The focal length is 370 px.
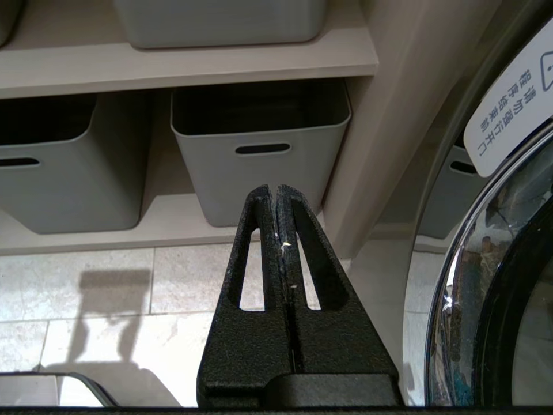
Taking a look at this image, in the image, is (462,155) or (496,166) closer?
(496,166)

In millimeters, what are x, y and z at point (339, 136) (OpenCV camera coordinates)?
(89, -103, 552)

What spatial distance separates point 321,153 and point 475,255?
1.103 feet

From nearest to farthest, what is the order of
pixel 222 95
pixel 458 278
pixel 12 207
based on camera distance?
pixel 458 278 < pixel 12 207 < pixel 222 95

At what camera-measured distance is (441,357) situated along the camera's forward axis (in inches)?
12.32

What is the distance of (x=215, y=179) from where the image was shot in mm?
617

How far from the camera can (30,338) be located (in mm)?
696

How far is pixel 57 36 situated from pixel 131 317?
1.714 ft

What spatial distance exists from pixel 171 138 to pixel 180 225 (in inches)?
9.00

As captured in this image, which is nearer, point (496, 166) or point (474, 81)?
point (496, 166)

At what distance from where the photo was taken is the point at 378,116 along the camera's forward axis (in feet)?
1.476

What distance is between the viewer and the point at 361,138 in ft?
1.694

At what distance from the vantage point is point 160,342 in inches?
27.92

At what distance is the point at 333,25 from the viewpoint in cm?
46.2

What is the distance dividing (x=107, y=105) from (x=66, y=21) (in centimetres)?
14.6

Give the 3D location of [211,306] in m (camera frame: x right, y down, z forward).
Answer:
(-0.135, 0.203, 0.753)

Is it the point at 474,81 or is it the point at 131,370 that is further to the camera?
the point at 131,370

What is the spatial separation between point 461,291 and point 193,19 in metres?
0.371

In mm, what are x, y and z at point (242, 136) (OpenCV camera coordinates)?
(-48, -100, 523)

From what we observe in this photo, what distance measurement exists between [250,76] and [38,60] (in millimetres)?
259

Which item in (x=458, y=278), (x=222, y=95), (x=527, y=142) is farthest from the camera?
(x=222, y=95)

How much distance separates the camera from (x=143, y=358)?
2.279ft

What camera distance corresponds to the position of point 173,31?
1.358 ft
